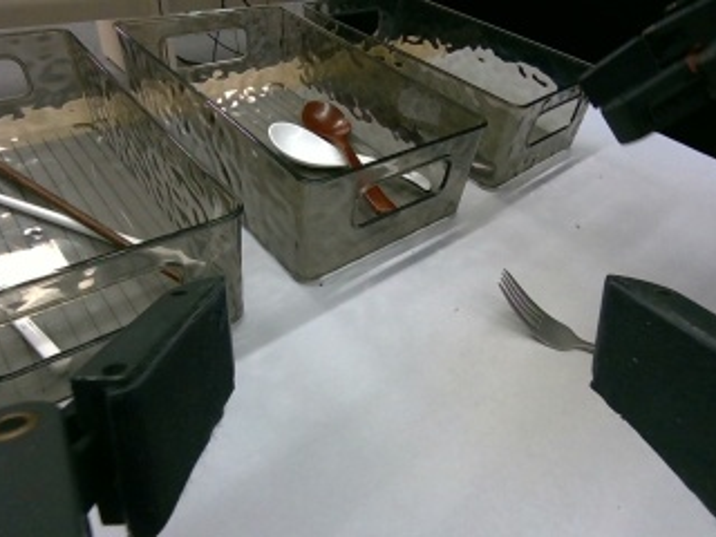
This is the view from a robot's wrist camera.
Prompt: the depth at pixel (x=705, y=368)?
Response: 67 mm

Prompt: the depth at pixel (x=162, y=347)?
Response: 72 mm

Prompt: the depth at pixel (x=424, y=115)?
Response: 368 mm

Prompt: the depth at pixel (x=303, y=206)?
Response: 261 mm

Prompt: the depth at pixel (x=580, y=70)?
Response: 449 mm

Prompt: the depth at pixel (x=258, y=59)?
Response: 472 mm

